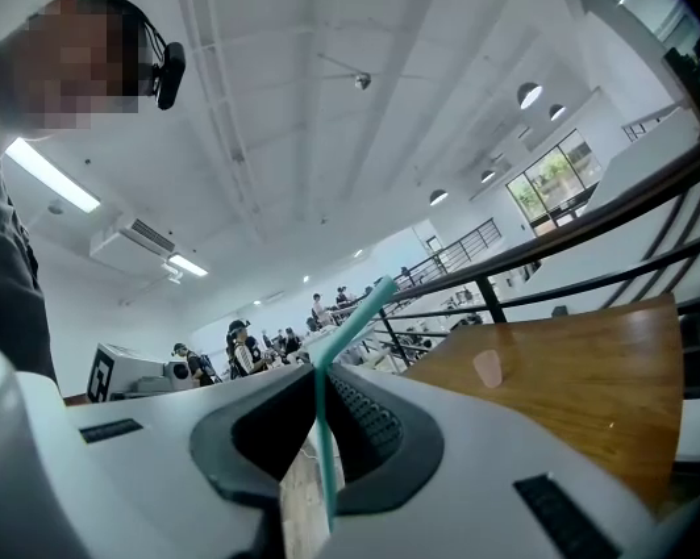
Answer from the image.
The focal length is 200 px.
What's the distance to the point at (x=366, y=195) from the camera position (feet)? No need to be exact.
~17 feet

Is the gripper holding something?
Yes, it is holding a thin teal object.

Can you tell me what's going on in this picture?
A gripper holds a thin, bent teal object near a wooden surface, with a person wearing a headset close by and more people in the background of a large white room.

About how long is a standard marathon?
A standard marathon is about 42.2 kilometres long.

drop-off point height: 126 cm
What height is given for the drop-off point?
126 cm

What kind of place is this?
It is a large indoor space with a high white ceiling, hanging lights and dark railings.

